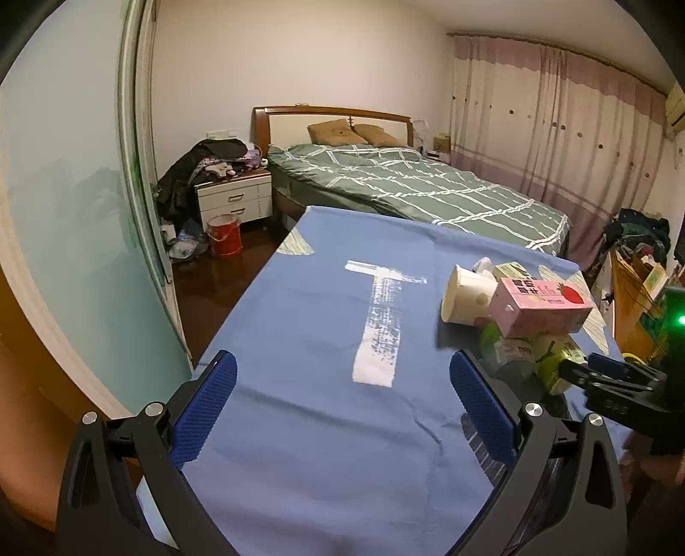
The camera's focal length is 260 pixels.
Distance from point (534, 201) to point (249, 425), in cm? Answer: 245.2 cm
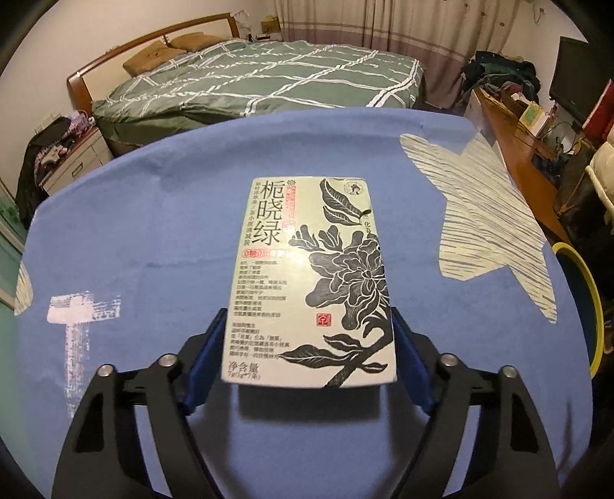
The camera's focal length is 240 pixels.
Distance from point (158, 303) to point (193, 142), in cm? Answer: 15.2 cm
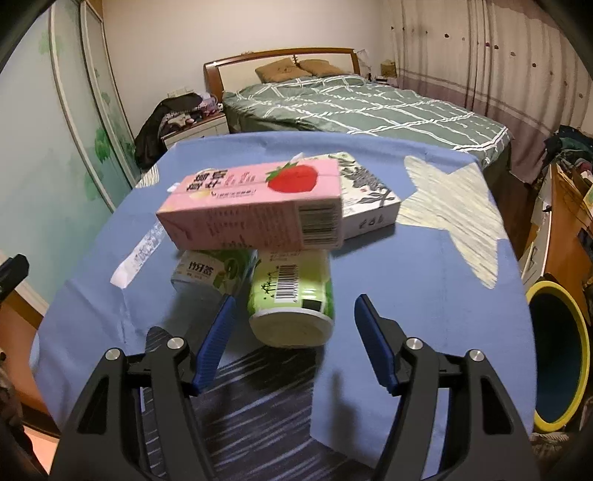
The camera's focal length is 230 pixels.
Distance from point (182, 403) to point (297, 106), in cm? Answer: 152.0 cm
